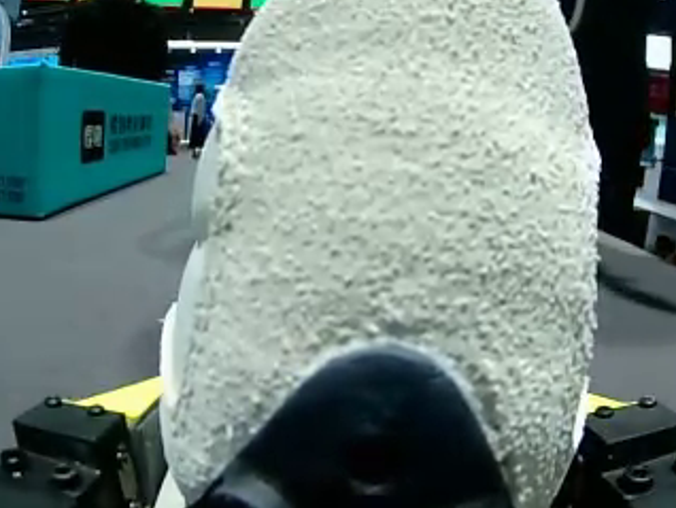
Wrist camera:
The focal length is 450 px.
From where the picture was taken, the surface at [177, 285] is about 25.0 cm away.
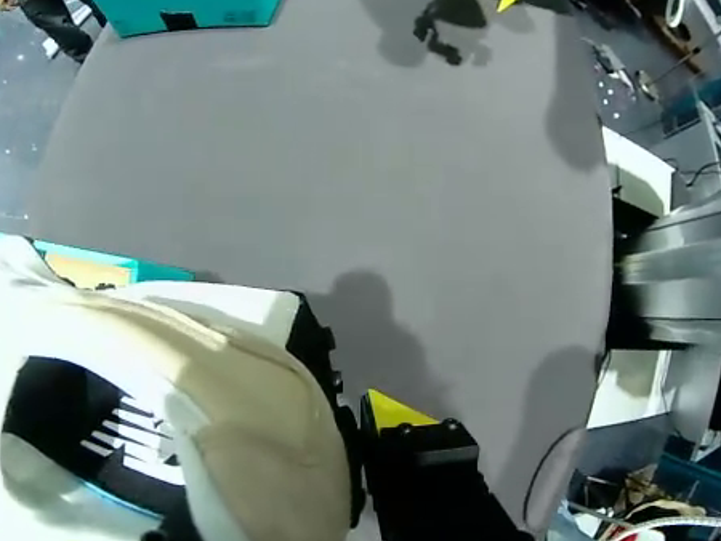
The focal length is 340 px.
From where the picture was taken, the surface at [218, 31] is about 41.2 cm away.
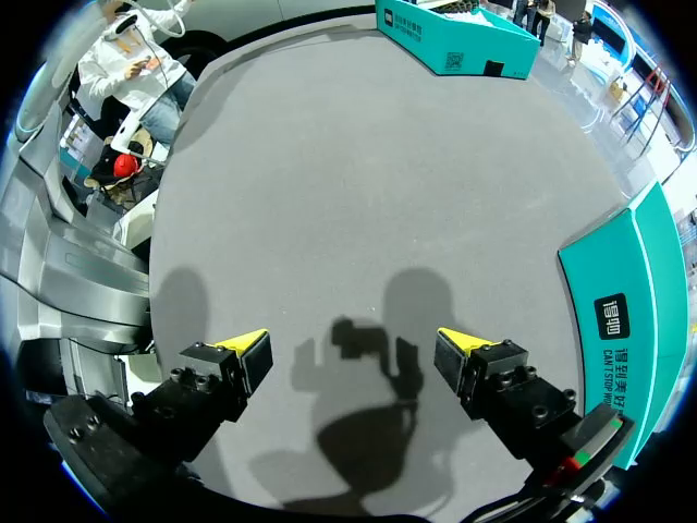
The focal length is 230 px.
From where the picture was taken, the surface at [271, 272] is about 25.8 cm away.
